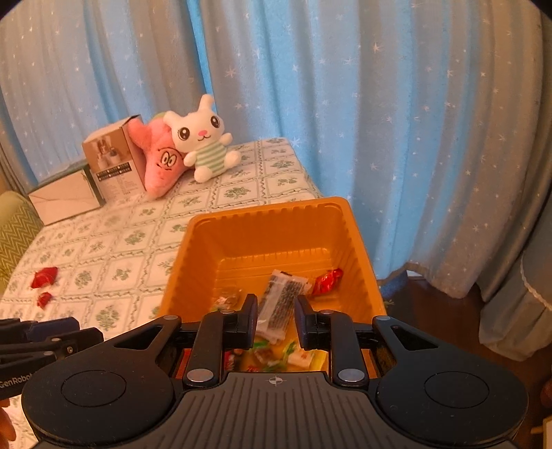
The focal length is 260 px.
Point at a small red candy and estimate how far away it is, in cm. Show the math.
Position in the image: (328, 281)
Edges: (312, 290), (342, 273)
Size in the image = √((342 − 312)² + (290 − 273)²) = 34 px
True size ≈ 4.1 cm
Depth = focal length × true size ÷ size in the image = 260 × 4.1 ÷ 34 = 31.4 cm
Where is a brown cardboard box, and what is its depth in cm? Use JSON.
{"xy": [117, 162], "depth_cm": 53.6}
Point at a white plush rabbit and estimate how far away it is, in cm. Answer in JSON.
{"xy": [198, 133], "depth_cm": 50.8}
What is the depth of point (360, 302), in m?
0.23
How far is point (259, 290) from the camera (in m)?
0.33
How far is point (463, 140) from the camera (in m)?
0.66
